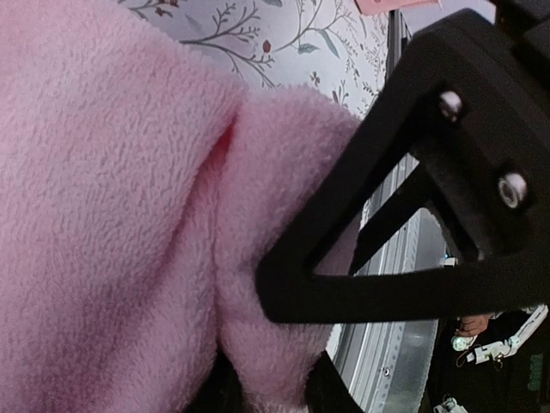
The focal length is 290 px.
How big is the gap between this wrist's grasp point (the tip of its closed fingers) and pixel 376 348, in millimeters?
183

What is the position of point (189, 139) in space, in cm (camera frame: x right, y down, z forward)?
(-2.0, -1.5, 6.8)

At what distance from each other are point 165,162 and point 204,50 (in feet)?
0.198

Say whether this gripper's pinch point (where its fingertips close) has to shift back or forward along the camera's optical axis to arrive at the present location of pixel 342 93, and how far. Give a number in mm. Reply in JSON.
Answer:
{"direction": "forward", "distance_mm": 99}

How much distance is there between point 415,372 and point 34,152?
53.3cm

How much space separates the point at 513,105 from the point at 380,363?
0.873 feet

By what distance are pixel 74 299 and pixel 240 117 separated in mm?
62

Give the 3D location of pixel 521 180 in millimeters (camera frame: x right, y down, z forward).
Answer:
(48, -4, 42)

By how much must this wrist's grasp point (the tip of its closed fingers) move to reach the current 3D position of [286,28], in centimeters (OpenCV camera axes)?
(0.8, -14.8, 5.0)

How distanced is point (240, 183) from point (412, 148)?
4.4 centimetres

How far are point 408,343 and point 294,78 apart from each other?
0.349 meters

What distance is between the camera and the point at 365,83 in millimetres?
235

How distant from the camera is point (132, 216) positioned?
61 mm

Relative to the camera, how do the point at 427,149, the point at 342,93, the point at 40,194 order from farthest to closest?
the point at 342,93, the point at 427,149, the point at 40,194

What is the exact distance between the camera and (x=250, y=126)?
74 mm

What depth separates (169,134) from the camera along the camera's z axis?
6.5cm

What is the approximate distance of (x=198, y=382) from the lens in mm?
64

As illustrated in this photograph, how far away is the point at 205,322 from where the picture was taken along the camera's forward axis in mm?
69

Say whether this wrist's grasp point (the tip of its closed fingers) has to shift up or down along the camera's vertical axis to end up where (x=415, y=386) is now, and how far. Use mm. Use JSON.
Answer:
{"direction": "down", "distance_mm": 277}

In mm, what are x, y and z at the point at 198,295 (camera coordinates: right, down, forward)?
(-19, 23, 69)

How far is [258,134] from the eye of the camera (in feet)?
0.238

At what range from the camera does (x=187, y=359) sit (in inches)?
2.53

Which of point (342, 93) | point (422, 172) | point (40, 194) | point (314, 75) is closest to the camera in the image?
point (40, 194)

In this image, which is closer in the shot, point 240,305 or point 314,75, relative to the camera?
point 240,305

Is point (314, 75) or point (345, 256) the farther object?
point (314, 75)

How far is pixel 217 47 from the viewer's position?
10.5cm

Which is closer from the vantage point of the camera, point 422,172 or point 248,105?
point 248,105
